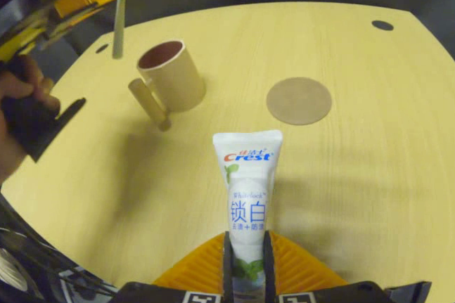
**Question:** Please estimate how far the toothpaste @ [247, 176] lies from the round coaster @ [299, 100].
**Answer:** 19.9 cm

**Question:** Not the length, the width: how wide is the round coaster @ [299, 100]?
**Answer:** 9.1 cm

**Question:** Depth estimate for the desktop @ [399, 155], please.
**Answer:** 22.9 cm

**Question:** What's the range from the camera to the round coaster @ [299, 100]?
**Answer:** 29.8 cm

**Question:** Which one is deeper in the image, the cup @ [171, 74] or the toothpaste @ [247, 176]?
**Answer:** The cup

